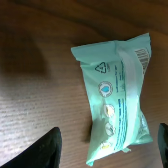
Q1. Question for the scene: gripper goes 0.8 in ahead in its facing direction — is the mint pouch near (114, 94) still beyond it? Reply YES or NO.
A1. YES

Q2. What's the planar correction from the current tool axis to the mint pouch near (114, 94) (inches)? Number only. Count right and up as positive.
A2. +0.3, +0.4

